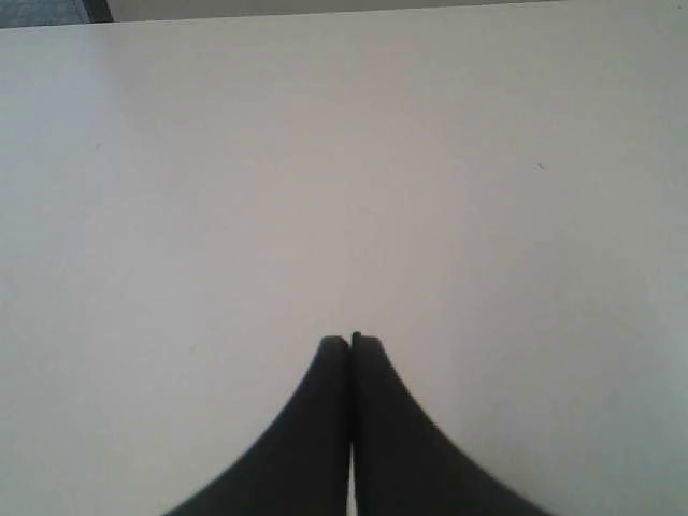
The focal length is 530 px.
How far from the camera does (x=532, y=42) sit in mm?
560

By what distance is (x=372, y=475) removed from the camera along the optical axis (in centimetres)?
6.9

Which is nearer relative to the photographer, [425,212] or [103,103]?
[425,212]

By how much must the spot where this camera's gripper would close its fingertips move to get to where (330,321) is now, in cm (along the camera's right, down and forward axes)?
(-0.8, 1.7, 17.7)

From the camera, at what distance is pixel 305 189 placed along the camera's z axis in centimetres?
39.4

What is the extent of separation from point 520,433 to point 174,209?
270 mm

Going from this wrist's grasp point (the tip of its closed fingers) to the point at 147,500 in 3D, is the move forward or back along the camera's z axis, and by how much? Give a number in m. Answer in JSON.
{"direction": "forward", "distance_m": 0.109}

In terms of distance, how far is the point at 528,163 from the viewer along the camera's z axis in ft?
1.32

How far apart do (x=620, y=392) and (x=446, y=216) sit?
0.15m

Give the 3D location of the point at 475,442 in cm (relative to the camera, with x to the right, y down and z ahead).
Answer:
(6.0, 9.3, 23.9)

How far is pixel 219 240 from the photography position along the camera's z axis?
0.35m

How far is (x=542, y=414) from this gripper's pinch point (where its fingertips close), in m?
0.17

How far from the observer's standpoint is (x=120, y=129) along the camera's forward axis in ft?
1.54

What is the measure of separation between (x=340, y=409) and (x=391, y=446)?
0.01 meters

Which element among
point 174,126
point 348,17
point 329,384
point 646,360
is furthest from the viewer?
point 348,17

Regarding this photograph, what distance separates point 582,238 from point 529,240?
0.03m

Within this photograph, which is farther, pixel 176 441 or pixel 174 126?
pixel 174 126

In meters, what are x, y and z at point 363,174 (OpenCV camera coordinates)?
(0.017, -0.046, 0.405)

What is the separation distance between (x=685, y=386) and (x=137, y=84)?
20.25 inches

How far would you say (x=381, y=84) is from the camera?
519 millimetres

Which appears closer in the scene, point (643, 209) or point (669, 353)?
point (669, 353)

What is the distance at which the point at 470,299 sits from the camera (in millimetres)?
304

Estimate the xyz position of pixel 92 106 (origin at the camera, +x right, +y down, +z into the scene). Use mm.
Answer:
(-233, -119, 500)

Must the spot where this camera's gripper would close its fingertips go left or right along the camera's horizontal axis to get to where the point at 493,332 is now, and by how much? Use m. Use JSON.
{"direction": "right", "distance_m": 0.080}

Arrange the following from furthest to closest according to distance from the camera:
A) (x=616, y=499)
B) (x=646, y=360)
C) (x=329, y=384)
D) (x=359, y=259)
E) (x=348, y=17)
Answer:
(x=348, y=17)
(x=359, y=259)
(x=646, y=360)
(x=616, y=499)
(x=329, y=384)

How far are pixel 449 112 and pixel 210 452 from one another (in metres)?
0.34

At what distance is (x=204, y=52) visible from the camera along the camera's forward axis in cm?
59.7
